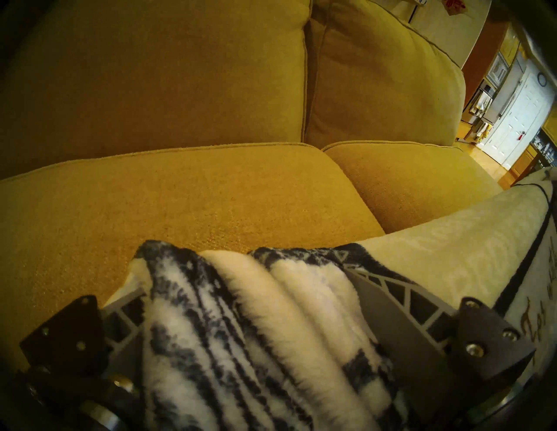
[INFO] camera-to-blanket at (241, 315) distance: 2.9 inches
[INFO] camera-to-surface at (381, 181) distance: 12.1 inches
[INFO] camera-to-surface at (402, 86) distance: 15.2 inches
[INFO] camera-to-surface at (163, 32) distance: 7.3 inches
